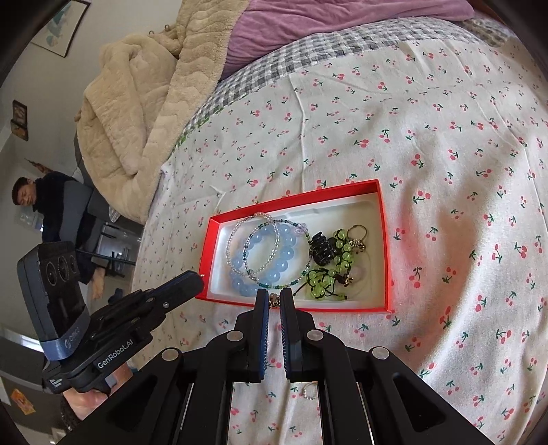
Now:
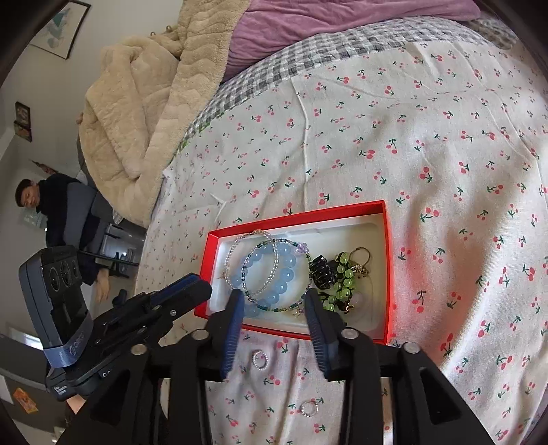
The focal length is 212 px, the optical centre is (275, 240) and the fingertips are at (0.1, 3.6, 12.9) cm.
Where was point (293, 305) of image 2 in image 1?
[294, 282]
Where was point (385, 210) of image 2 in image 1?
[380, 191]
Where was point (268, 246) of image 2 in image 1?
[269, 227]
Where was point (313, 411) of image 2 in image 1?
[316, 393]
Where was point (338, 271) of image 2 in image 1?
[337, 246]
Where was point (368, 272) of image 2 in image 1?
[366, 247]
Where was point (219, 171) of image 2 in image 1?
[219, 163]
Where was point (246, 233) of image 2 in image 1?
[247, 217]
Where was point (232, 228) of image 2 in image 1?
[233, 212]
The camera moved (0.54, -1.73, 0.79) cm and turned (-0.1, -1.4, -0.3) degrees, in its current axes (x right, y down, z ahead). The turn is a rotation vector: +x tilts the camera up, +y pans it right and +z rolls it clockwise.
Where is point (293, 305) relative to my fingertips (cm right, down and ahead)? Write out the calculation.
In image 1: (294, 282)
Lens distortion: too large to triangulate
Estimated depth ≈ 15.7 cm
Right of the camera ≈ 1.4 cm
Down from the camera ≈ 5.0 cm
From the fingertips = (right, down, depth) - fingertips = (1.4, 5.0, 15.7) - (0.1, 3.6, 12.9) = (1.3, 1.4, 2.8) cm
Between the fingers? no
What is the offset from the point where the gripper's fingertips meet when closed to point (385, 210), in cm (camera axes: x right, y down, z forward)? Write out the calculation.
In image 1: (380, 191)
Lens distortion: too large to triangulate
Estimated depth ≈ 12.2 cm
Right of the camera ≈ 7.1 cm
Down from the camera ≈ -1.9 cm
From the fingertips = (right, down, depth) - fingertips = (7.1, -1.9, 12.2) - (0.1, 3.6, 12.9) = (7.0, -5.5, -0.7) cm
Between the fingers? no
